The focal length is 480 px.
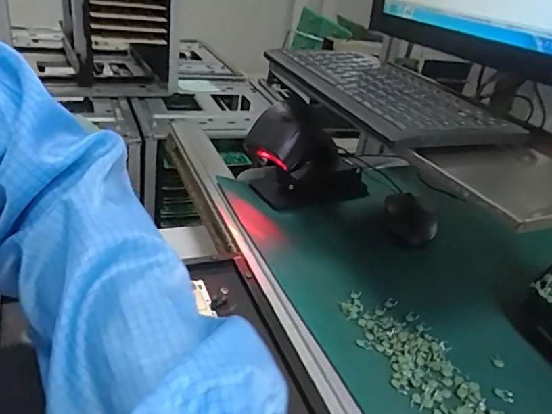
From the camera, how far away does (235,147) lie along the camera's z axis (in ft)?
3.04

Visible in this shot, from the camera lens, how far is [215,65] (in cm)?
131.7

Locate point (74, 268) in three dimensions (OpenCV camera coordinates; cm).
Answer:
(-10.3, 3.1, 24.6)

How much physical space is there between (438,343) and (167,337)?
0.951ft

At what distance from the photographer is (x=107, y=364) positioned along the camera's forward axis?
23.0 cm

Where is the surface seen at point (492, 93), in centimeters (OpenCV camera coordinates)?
(23.4, -12.3, 52.1)

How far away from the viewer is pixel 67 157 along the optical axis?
11.28 inches

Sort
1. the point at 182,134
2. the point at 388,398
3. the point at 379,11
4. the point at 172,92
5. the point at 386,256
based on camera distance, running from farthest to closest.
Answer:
the point at 172,92, the point at 182,134, the point at 379,11, the point at 386,256, the point at 388,398

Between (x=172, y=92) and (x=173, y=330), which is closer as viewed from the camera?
(x=173, y=330)

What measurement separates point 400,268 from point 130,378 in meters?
0.38

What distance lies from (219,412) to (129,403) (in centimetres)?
4.4

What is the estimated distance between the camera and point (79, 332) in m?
0.25

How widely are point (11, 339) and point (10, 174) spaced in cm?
18.2

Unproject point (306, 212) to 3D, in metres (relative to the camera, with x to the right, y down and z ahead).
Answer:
(0.039, 0.007, 0.621)

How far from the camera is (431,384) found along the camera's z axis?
40.3cm

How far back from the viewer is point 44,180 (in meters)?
0.28

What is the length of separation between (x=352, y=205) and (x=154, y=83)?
0.55m

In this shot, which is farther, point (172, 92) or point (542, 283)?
point (172, 92)

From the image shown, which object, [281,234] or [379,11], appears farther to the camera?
[379,11]

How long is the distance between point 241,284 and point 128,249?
230 mm

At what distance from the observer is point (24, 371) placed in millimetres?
356

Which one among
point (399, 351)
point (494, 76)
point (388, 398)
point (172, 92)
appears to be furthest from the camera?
point (172, 92)

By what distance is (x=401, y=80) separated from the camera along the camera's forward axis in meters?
0.56
